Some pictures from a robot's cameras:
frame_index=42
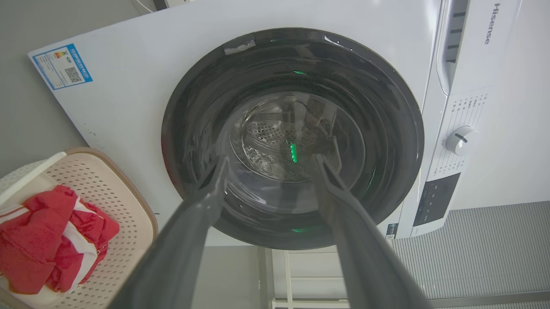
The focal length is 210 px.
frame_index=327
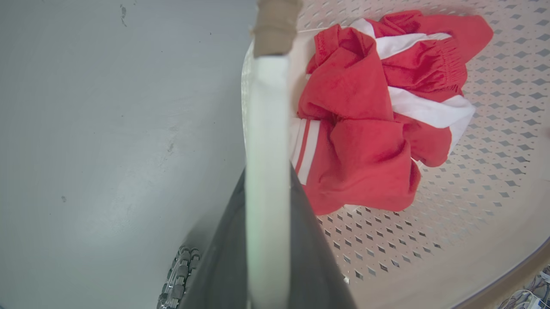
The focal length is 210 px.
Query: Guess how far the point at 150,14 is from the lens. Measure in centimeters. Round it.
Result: 43 cm
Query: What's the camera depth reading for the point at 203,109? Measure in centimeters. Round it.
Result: 47 cm
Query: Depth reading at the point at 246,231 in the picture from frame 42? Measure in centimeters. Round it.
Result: 53 cm
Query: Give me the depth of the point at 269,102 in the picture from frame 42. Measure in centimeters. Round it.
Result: 41 cm
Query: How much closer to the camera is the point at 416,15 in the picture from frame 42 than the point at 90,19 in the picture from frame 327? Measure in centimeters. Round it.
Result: 10 cm
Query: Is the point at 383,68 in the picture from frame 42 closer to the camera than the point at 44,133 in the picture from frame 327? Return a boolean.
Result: true
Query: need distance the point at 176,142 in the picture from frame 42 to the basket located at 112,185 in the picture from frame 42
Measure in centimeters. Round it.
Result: 19 cm
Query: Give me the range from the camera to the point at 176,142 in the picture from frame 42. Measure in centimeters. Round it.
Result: 41 cm
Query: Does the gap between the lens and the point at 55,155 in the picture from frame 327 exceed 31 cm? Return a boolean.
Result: true
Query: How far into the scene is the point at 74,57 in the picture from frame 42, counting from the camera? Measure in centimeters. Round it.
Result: 38 cm
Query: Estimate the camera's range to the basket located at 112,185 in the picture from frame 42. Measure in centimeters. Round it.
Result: 45 cm
